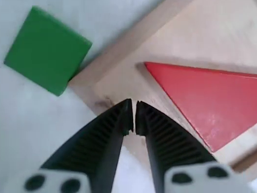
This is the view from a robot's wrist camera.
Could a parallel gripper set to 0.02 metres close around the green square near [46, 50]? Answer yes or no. no
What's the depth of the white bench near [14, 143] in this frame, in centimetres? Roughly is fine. It's about 14 centimetres away.
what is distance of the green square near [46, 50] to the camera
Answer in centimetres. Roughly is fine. The depth is 13 centimetres.
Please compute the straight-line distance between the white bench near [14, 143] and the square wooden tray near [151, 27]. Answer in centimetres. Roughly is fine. Roughly 11 centimetres in a straight line.
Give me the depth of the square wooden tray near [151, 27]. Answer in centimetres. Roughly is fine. I'd say 12 centimetres.
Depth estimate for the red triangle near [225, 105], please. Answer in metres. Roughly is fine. 0.13 metres.
